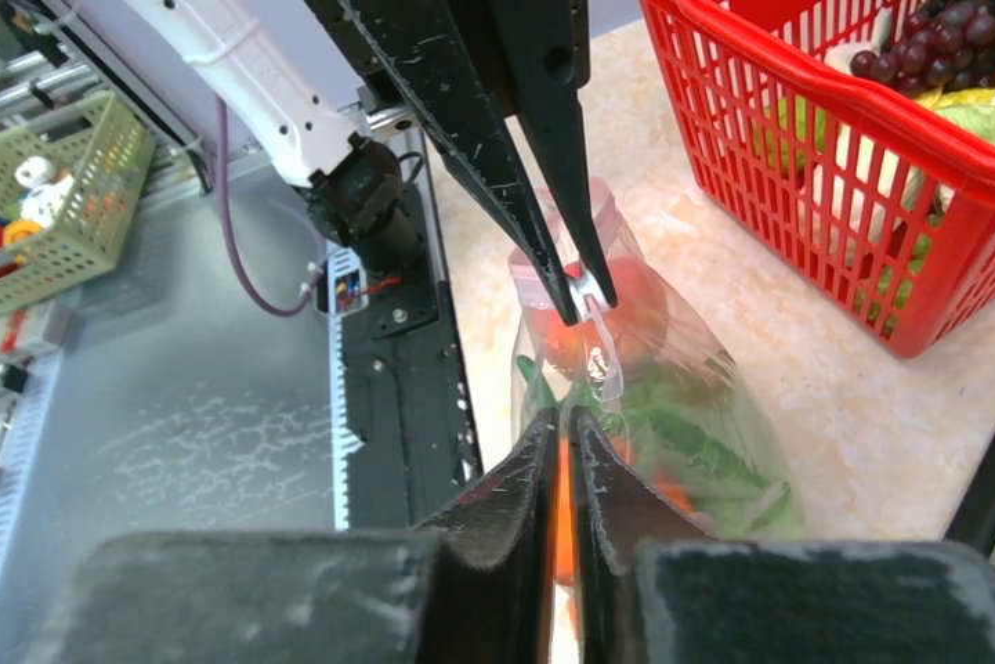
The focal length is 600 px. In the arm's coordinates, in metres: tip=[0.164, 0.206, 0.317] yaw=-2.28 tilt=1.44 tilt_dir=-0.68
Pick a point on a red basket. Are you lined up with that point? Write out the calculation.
Red basket: pixel (741, 49)
Spot straight below the gripper: (675, 605)
Offset right in the image ≈ 0.078 m
Offset up in the image ≈ 0.237 m
Image right, in the arm's axes = (cos(yaw), sin(yaw)) = (cos(-2.28), sin(-2.28)) = (-0.651, -0.759)
Image up, in the arm's axes = (-sin(yaw), cos(yaw)) = (0.759, -0.651)
Move = offset right * image right + offset up * image up = 0.078 * (-0.651, -0.759) + 0.237 * (0.759, -0.651) = (0.129, -0.213) m
Goal = tip + move = (0.164, 0.206) + (0.129, -0.213) = (0.293, -0.007) m
Length of the move = sqrt(0.129^2 + (-0.213)^2) = 0.249 m
Lined up (within 0.02 m)? 0.249 >= 0.02, so no
